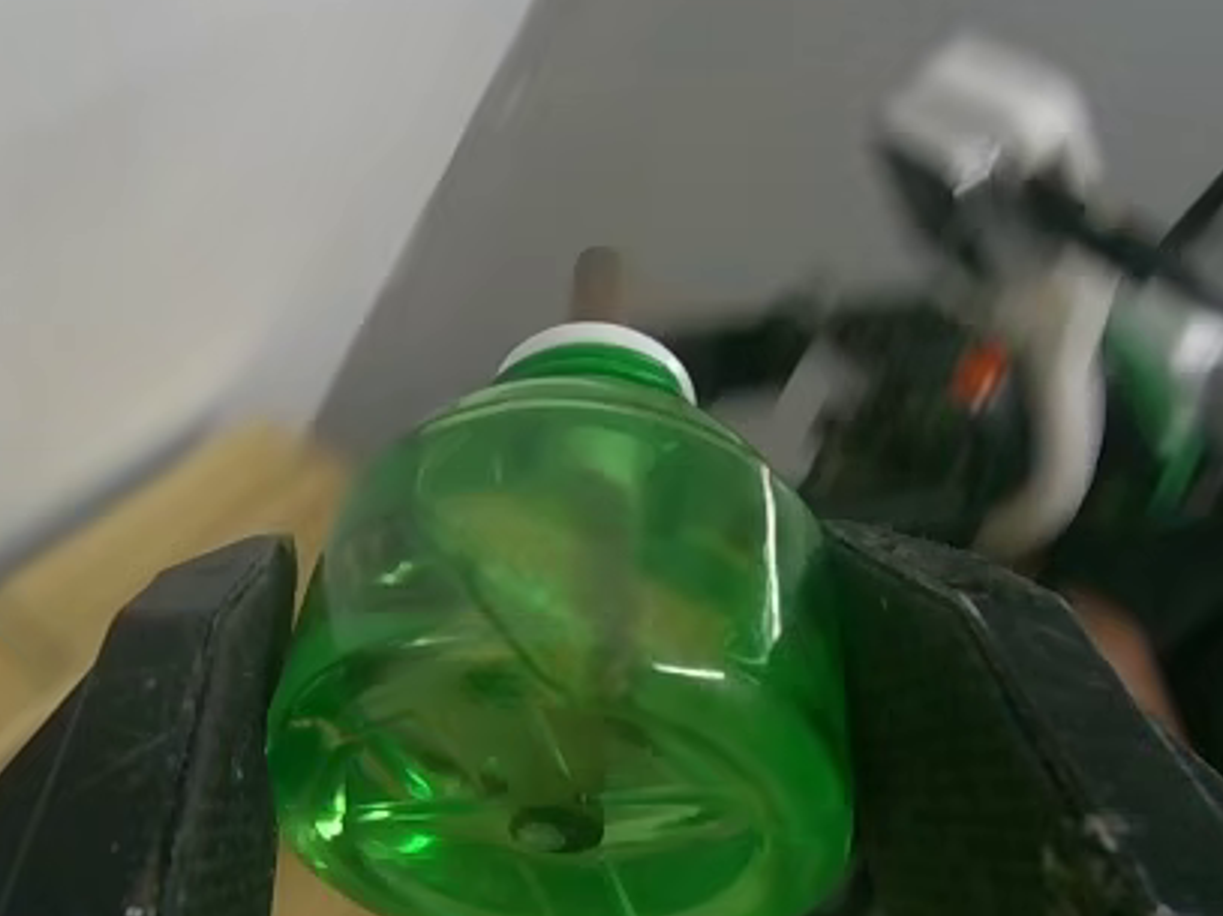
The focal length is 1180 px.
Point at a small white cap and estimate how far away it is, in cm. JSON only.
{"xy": [623, 334], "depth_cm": 12.2}
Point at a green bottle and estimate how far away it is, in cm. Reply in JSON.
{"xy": [557, 737], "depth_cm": 8.1}
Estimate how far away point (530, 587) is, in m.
0.080
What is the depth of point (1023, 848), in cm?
6.4
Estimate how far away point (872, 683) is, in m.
0.084
